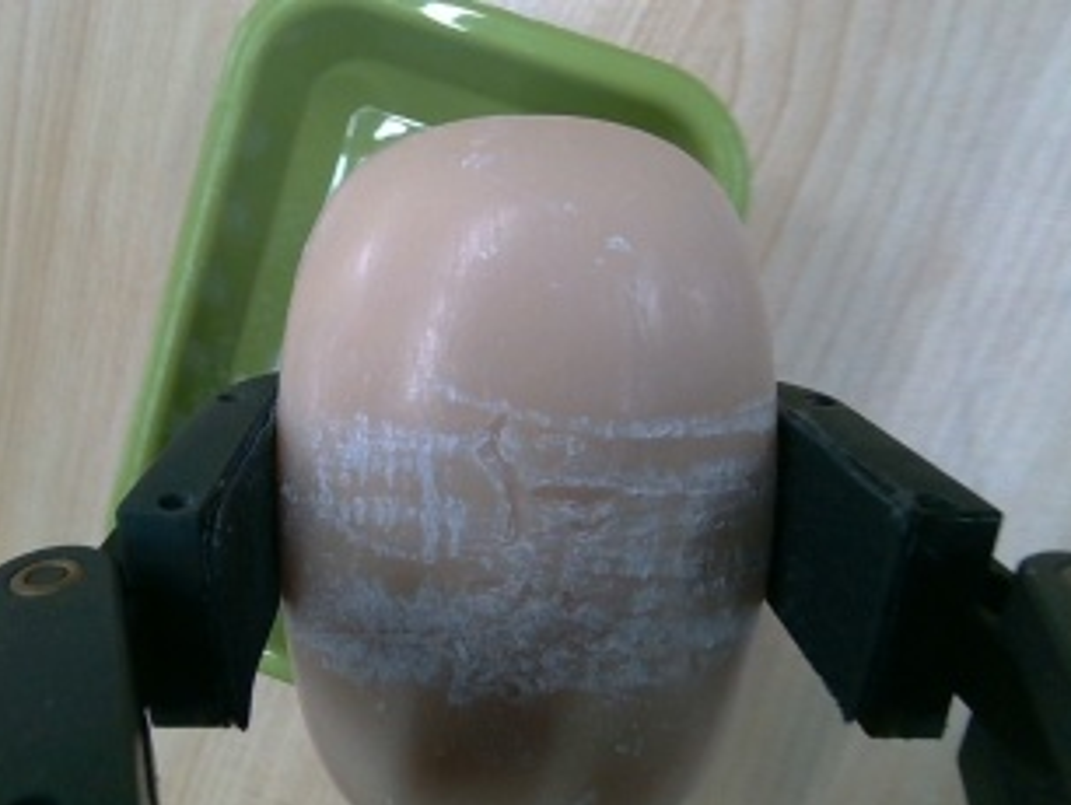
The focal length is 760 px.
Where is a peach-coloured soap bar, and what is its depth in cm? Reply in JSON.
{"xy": [526, 397], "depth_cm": 6.5}
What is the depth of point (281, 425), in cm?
7.7
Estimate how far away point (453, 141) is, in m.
0.07
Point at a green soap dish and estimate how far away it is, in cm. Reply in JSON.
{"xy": [351, 71], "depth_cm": 13.4}
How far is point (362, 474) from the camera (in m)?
0.07
